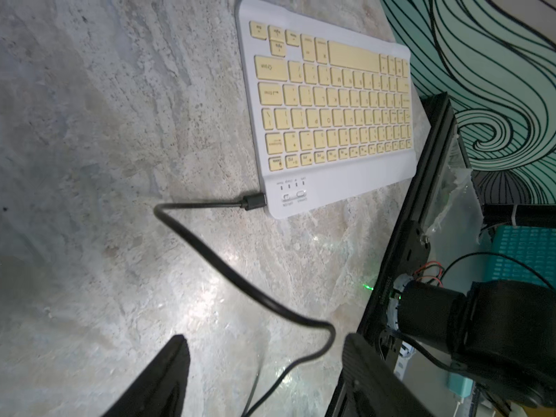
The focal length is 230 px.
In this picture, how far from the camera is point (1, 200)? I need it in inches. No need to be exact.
4 inches
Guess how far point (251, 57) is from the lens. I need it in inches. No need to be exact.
7 inches
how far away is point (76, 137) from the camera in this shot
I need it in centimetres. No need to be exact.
11 centimetres
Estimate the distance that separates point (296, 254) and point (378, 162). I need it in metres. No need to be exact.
0.15 metres
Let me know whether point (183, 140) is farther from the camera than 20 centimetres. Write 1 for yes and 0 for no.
0
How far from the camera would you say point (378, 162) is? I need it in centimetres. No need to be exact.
28 centimetres
